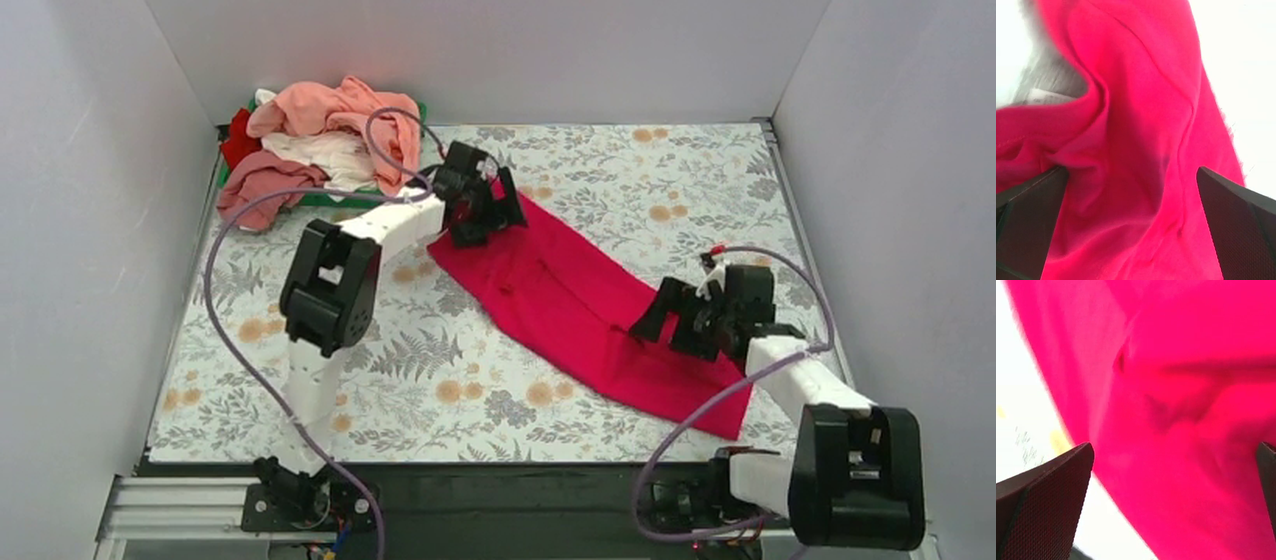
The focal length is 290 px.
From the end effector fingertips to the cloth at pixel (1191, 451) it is 0.028 metres.
